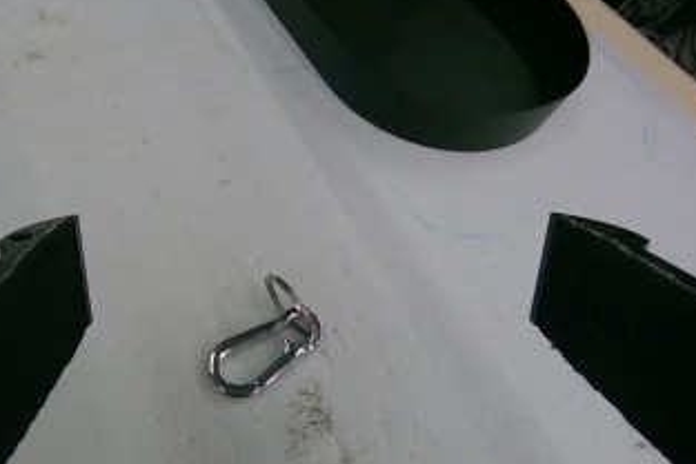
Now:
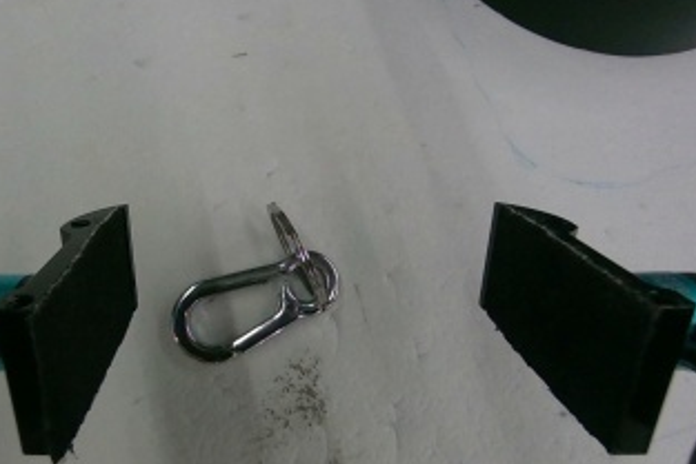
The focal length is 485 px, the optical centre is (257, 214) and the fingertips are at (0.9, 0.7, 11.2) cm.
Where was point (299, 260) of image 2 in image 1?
[295, 311]
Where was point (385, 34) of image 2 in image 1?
[320, 157]
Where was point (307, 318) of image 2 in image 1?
[304, 355]
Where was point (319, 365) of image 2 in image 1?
[319, 389]
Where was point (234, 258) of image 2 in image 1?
[245, 321]
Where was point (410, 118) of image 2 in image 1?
[347, 209]
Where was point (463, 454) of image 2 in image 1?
[434, 436]
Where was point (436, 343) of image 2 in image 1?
[398, 360]
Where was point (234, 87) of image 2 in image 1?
[223, 205]
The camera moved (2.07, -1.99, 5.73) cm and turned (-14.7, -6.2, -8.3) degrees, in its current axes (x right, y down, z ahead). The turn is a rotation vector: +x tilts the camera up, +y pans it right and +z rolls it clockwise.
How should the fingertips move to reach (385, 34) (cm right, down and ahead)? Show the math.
Match in image 1: (320, 157)
Lens distortion: small, but the point shifts too little to triangulate reliably
Estimated depth: about 16.6 cm
Right of the camera = (x - centre x) * depth / focal length = (385 - 257) * 16.6 / 485 = 4.4 cm
Down from the camera = (y - centre y) * depth / focal length = (34 - 214) * 16.6 / 485 = -6.2 cm
Offset = (right, down, depth) - fingertips = (4.4, -6.2, 16.6) - (0.9, 0.7, 11.2) = (3.5, -6.9, 5.4) cm
If I closed now, would that point be between the fingertips? no
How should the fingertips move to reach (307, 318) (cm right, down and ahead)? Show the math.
Match in image 1: (304, 355)
Lens distortion: small
Corrected for the turn = (304, 355) rotated by (14.7, 6.2, 8.3) degrees = (343, 237)
Parallax in y = 237 - 318 = -81 px
Pixels from centre = 237 - 214 = 23 px
Depth = (focal length * move down - pixels from centre * move ahead) / parallax = (485 * (-1.99) - 23 * 5.73) / (-81) = (-965.15 - 131.79) / (-81) = -1096.94 / (-81) = 13.5 cm
Right of the camera = (x - centre x) * depth / focal length = (307 - 257) * 13.5 / 485 = 1.4 cm
Down from the camera = (y - centre y) * depth / focal length = (318 - 214) * 13.5 / 485 = 2.9 cm
Offset = (right, down, depth) - fingertips = (1.4, 2.9, 13.5) - (0.9, 0.7, 11.2) = (0.5, 2.2, 2.3) cm
If I closed now, would that point be between the fingertips? no
